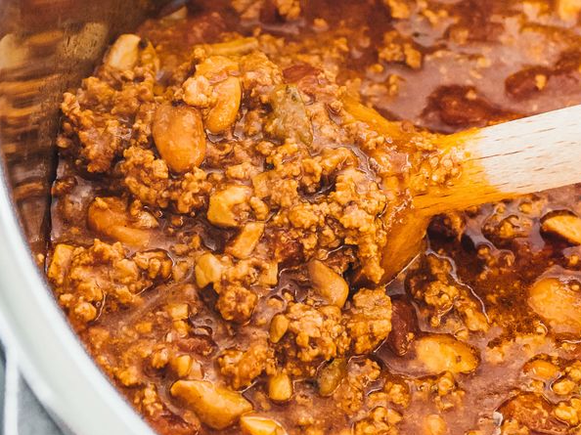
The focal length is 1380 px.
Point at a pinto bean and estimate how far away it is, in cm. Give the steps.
Location: (179, 137)
Edges: (169, 104), (189, 170)
Span in the image = √((189 - 169)² + (170 - 104)²) = 69 px
True span ≈ 1.4 cm
Depth = focal length · true span / span in the image = 1380 · 1.4 / 69 = 28.0 cm
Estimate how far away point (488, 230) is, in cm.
30.1
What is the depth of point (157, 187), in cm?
27.8
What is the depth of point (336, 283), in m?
0.279
